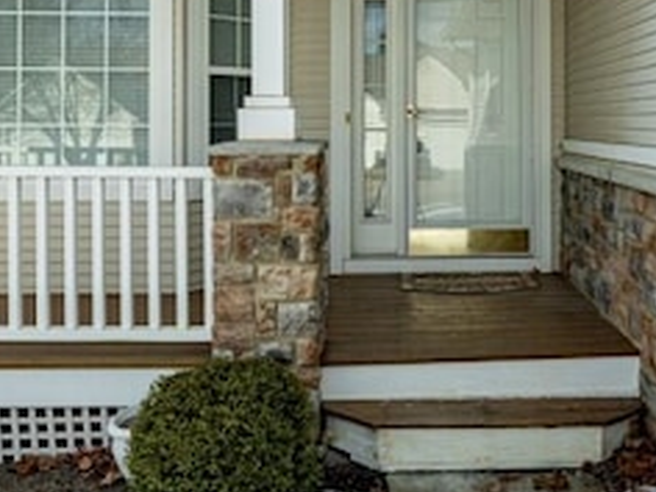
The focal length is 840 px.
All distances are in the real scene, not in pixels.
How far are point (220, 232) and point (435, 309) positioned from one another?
1.64m

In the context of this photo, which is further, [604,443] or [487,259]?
[487,259]

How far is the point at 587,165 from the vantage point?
198 inches

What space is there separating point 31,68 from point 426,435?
131 inches

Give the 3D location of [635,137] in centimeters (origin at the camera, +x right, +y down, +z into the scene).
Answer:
(164, -58, 430)

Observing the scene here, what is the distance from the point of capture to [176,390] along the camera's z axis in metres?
3.42

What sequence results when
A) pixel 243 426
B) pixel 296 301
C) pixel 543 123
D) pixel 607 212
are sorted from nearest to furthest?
pixel 243 426, pixel 296 301, pixel 607 212, pixel 543 123

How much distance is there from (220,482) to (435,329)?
1.75 m

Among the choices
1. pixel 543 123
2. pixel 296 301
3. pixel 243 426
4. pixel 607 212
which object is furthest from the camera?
pixel 543 123

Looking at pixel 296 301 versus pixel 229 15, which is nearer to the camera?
pixel 296 301

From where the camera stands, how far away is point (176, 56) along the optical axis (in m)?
5.21

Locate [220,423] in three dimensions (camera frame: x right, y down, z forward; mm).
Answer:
(-383, 642, 3249)

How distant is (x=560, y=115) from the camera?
5.87m

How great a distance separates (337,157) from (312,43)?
0.84m

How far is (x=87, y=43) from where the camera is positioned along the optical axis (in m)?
5.28

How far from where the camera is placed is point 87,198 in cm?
530

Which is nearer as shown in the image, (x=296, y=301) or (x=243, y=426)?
(x=243, y=426)

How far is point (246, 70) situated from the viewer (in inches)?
223

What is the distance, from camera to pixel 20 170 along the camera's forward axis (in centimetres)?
396

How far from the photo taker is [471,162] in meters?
6.02

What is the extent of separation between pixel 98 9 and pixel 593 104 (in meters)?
3.16

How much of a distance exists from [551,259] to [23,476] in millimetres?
3626

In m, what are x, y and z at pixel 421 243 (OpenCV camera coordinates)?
(0.69, -0.04, 6.09)
